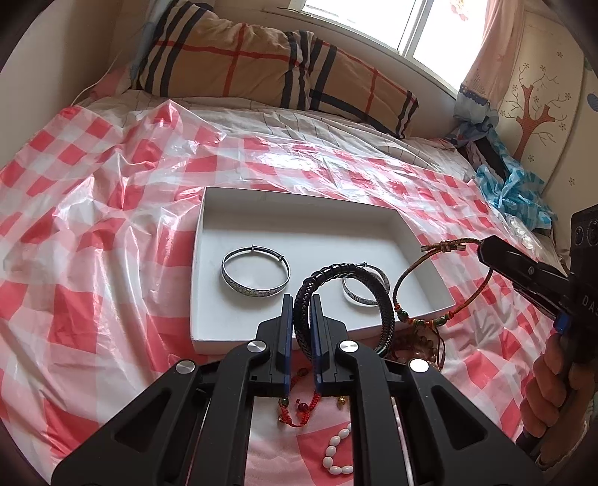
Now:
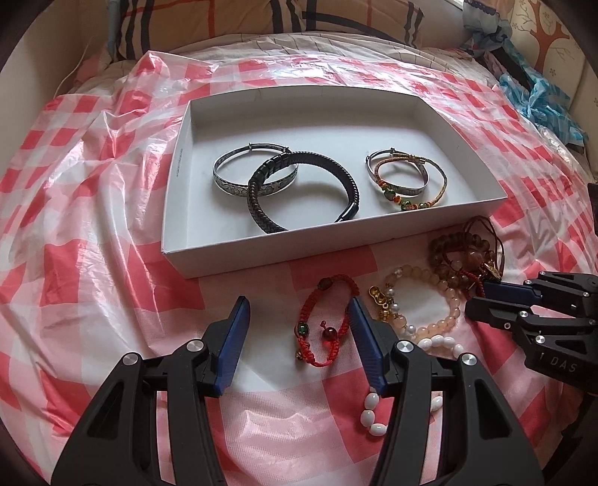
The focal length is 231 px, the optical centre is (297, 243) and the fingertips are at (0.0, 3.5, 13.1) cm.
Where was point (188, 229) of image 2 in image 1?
[199, 314]
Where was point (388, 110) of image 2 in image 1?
[367, 220]
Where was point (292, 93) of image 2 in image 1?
[291, 200]
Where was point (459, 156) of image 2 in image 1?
[419, 267]
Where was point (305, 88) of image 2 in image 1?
[302, 197]
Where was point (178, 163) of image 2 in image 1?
[196, 252]
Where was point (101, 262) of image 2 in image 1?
[116, 321]
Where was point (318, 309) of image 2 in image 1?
[296, 389]
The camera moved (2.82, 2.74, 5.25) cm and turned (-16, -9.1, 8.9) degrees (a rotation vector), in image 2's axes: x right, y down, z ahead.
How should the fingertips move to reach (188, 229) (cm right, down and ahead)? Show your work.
Match in image 1: (199, 314)
Lens distortion: large, but it mostly cancels out here
Corrected for the turn = (199, 314) rotated by (16, 9.1, -8.9) degrees = (250, 256)
Parallax in x = 250 − 188 = 62 px
Pixels from centre = 250 − 297 = -47 px
Depth = (focal length × move right − pixels from centre × move ahead) ÷ parallax = (231 × 2.82 − (-47) × 5.25) ÷ 62 = (651.42 − (-246.75)) ÷ 62 = 898.17 ÷ 62 = 14.5 cm
Right of the camera ≈ -7.4 cm
Down from the camera ≈ -1.0 cm
Offset = (right, down, depth) − fingertips = (-7.4, -1.0, 14.5) − (0.0, 3.5, 13.1) = (-7.4, -4.5, 1.4) cm
Between the fingers? no
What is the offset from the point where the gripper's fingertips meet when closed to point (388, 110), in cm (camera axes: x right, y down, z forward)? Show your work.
Match in image 1: (367, 220)
Lens distortion: too large to triangulate
Estimated depth ≈ 24.7 cm
Right of the camera ≈ 11.9 cm
Down from the camera ≈ -17.4 cm
Offset = (right, down, depth) − fingertips = (11.9, -17.4, 24.7) − (0.0, 3.5, 13.1) = (11.9, -20.9, 11.6) cm
Between the fingers? no
